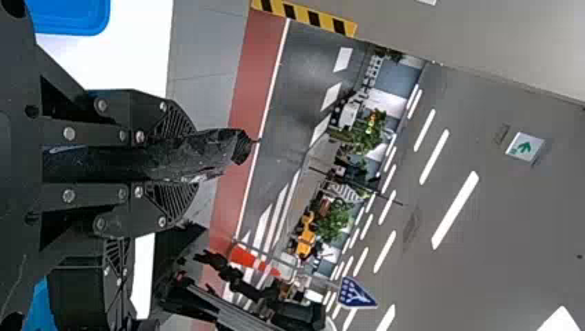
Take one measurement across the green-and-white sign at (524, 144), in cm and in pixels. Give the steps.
True size ≈ 22.3 cm
Edges: (520, 159), (528, 135)
Apparent size = √((528 - 520)² + (159 - 135)²) = 25 px
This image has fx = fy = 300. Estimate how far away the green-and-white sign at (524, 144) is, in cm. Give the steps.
Distance from the camera = focal length · true size / apparent size = 300 · 22.3 / 25 = 267.6 cm
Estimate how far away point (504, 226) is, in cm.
284.2
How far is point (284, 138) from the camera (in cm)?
423.7
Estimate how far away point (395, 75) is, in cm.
771.2
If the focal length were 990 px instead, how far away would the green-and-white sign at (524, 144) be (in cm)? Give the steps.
Distance from the camera = focal length · true size / apparent size = 990 · 22.3 / 25 = 883.1 cm
